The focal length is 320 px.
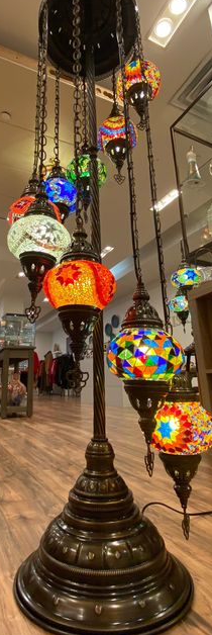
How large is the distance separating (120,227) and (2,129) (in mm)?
2240

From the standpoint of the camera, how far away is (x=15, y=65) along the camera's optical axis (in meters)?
2.07

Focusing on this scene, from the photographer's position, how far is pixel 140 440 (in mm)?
2411

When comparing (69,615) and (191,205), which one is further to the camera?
(191,205)

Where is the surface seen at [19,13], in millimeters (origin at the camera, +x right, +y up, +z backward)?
(-507, 1784, -1861)

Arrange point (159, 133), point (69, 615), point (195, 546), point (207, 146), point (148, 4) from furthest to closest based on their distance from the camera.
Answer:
point (159, 133)
point (207, 146)
point (148, 4)
point (195, 546)
point (69, 615)

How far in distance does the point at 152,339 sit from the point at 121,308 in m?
7.86

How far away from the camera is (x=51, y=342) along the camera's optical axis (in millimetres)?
13565

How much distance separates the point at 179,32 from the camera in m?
1.99

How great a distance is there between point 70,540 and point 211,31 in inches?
107

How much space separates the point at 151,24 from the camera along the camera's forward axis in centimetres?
193

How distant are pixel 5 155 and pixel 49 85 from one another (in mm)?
965

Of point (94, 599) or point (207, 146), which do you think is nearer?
point (94, 599)

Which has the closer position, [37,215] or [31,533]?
[37,215]

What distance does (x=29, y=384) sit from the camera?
3999 millimetres

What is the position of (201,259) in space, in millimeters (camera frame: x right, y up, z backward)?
(653, 399, -2200)

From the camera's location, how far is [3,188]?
11.8 ft

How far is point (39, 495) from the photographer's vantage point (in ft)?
3.71

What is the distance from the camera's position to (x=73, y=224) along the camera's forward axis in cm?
448

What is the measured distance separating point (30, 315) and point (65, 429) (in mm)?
2425

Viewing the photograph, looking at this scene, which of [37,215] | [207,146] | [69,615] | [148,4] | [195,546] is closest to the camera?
[69,615]

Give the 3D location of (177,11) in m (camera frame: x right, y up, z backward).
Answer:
(0.42, 1.79, -1.85)

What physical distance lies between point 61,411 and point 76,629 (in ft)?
15.4
